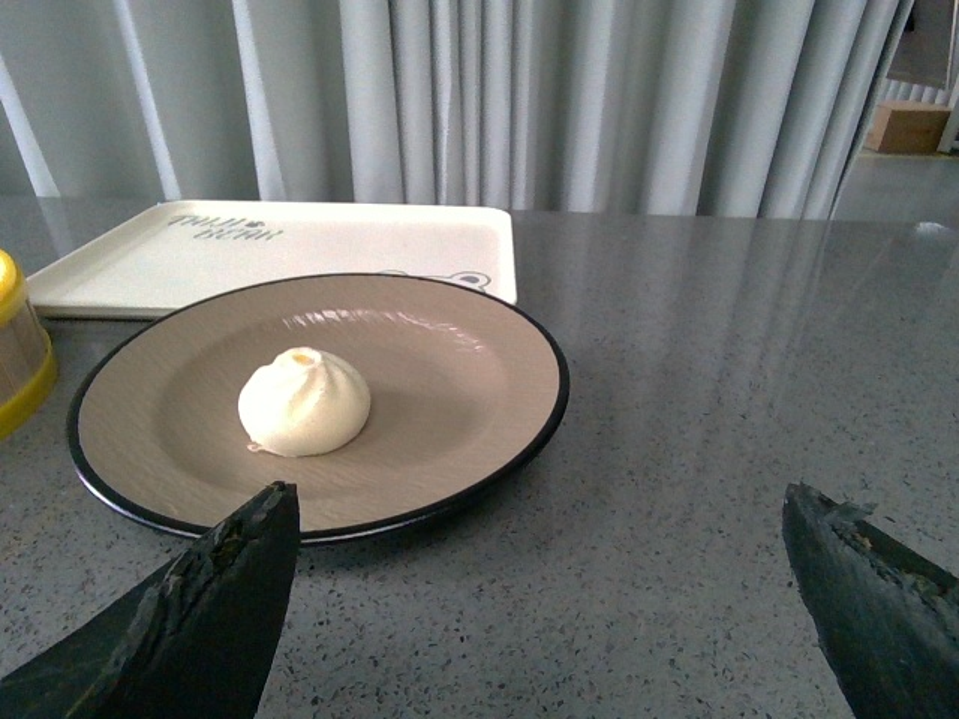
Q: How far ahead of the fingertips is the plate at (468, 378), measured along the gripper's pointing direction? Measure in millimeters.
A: The remaining forward travel before the fingers are even with the plate at (468, 378) is 199 mm.
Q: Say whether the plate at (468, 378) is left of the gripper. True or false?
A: true
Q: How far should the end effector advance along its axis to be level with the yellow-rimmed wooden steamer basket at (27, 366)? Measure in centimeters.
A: Along the tool axis, the yellow-rimmed wooden steamer basket at (27, 366) sits beyond the tool tip by 21 cm.
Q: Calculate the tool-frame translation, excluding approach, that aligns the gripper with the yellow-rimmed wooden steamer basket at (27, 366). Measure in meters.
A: To center the yellow-rimmed wooden steamer basket at (27, 366) on the tool axis, the gripper moves 0.26 m left and 0.09 m down.
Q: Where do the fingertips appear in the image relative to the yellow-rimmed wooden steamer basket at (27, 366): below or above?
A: The fingertips appear below the yellow-rimmed wooden steamer basket at (27, 366) in the image.
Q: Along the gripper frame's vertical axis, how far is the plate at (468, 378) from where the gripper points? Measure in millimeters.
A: The gripper's vertical error to the plate at (468, 378), expressed in its own frame, is 96 mm down.
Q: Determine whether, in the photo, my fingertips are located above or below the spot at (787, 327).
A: The fingertips appear below the spot at (787, 327) in the photo.
